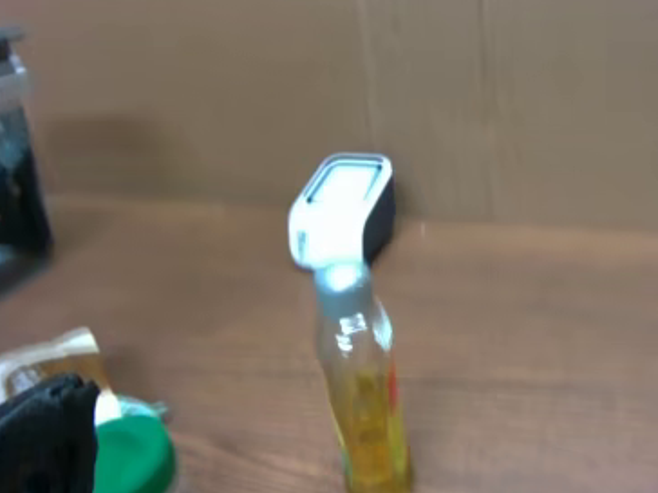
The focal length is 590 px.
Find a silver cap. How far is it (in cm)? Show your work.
Location: (344, 291)
Opposite edges: (339, 263), (348, 315)
Apparent span = sqrt((348 - 339)**2 + (315 - 263)**2) = 53 px
Physical span ~ 2.8 cm
Depth = focal length * physical span / apparent span = 590 * 2.8 / 53 = 31.2 cm
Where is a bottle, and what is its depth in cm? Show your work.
Location: (357, 334)
Opposite edges: (328, 392), (395, 382)
Apparent span = sqrt((395 - 328)**2 + (392 - 382)**2) = 68 px
Physical span ~ 3.8 cm
Depth = focal length * physical span / apparent span = 590 * 3.8 / 68 = 33.0 cm
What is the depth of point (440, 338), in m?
0.519
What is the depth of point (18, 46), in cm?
87.8
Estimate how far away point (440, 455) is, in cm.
40.2
